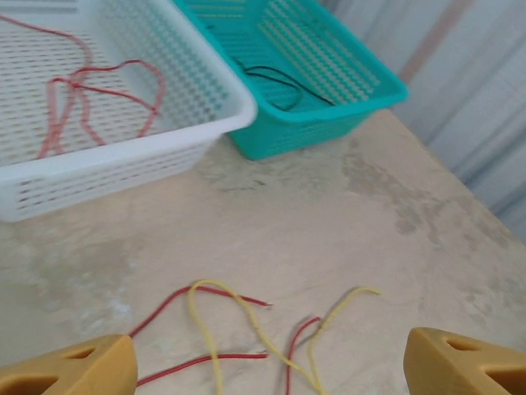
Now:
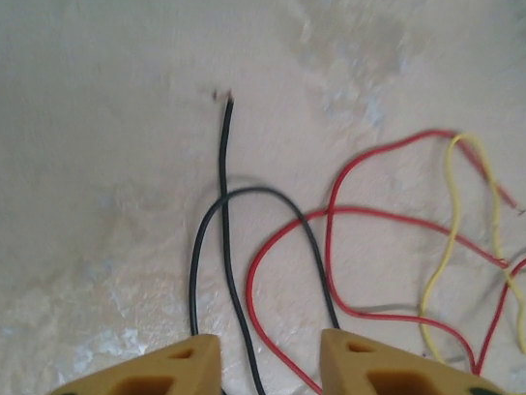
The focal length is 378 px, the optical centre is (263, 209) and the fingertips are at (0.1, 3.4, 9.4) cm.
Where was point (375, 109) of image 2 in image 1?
[122, 305]
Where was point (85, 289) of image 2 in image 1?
out of view
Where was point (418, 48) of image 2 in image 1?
[140, 246]
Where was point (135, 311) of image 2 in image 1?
out of view
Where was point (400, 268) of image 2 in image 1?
out of view
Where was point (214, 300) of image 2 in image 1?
out of view
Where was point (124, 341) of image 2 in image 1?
out of view
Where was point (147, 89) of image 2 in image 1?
out of view
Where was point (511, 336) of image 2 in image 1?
out of view
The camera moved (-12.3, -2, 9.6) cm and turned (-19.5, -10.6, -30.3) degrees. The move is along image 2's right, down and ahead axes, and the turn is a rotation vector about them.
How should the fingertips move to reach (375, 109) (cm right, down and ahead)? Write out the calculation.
Match in image 1: (122, 305)
Lens distortion: small
With the camera's turn undone = (122, 305) rotated by (19.5, 10.6, 30.3) degrees = (200, 116)
Parallax in x = 200 − 375 = -175 px
Pixels from centre = 200 − 263 = -63 px
Depth = (focal length × move right − pixels from centre × move ahead) ÷ parallax = (378 × (-12.3) − (-63) × 9.6) ÷ (-175) = (-4649.4 − (-604.8)) ÷ (-175) = -4044.6 ÷ (-175) = 23.1 cm
Right of the camera = (x − centre x) × depth ÷ focal length = (375 − 263) × 23.1 ÷ 378 = 6.8 cm
Down from the camera = (y − centre y) × depth ÷ focal length = (109 − 209) × 23.1 ÷ 378 = -6.1 cm
From the fingertips = (right, down, depth) − fingertips = (6.8, -6.1, 23.1) − (0.1, 3.4, 9.4) = (6.7, -9.5, 13.7) cm
Between the fingers? no
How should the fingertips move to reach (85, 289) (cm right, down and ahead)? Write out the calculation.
Match in image 1: out of view, so can't triangulate
Depth ≈ 16.1 cm
Right of the camera = (x − centre x) × depth ÷ focal length = (85 − 263) × 16.1 ÷ 378 = -7.6 cm
Down from the camera = (y − centre y) × depth ÷ focal length = (289 − 209) × 16.1 ÷ 378 = 3.4 cm
From the fingertips = (right, down, depth) − fingertips = (-7.6, 3.4, 16.1) − (0.1, 3.4, 9.4) = (-7.7, 0.0, 6.7) cm
Between the fingers? no
